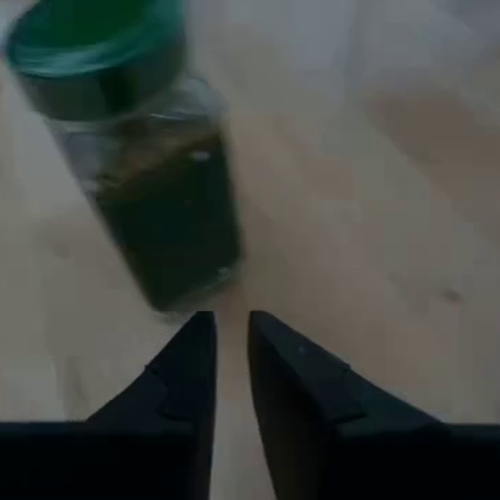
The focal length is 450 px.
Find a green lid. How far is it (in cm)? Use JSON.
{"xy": [96, 49], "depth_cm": 9.7}
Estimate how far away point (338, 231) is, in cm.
18.7
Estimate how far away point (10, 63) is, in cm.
10.0
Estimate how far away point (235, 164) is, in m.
0.22
